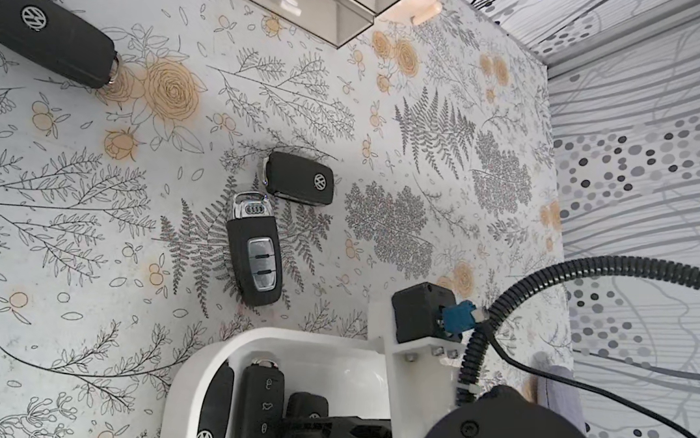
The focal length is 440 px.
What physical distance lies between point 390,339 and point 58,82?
246 millimetres

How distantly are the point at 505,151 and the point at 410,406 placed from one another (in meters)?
0.48

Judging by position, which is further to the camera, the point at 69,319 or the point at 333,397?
the point at 333,397

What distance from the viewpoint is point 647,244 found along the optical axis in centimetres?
75.9

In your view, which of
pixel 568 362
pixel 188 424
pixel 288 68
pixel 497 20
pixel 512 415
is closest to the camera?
pixel 512 415

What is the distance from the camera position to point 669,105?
76.0cm

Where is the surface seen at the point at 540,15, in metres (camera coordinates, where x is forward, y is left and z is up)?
(0.752, -0.277, 0.285)

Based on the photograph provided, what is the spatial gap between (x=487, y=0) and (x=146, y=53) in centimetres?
56.0

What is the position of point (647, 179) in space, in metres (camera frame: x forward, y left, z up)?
(0.768, -0.440, 0.051)

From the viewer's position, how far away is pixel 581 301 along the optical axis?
2.667 ft

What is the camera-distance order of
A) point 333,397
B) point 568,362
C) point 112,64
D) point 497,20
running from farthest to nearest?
point 497,20 > point 568,362 > point 333,397 > point 112,64

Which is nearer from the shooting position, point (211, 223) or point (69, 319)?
point (69, 319)

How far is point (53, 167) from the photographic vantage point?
0.769ft

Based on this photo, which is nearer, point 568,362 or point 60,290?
point 60,290

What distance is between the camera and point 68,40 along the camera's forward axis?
0.781 ft

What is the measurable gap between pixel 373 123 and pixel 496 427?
0.34 meters

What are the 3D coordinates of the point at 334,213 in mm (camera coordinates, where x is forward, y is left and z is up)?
(399, 17, 4)

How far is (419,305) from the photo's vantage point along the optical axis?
0.26 meters

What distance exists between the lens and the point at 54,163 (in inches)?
9.27

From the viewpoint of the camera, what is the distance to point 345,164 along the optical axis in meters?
0.42

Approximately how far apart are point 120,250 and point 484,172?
474 mm

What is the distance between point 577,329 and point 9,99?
33.37 inches

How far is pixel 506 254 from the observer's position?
2.020 ft
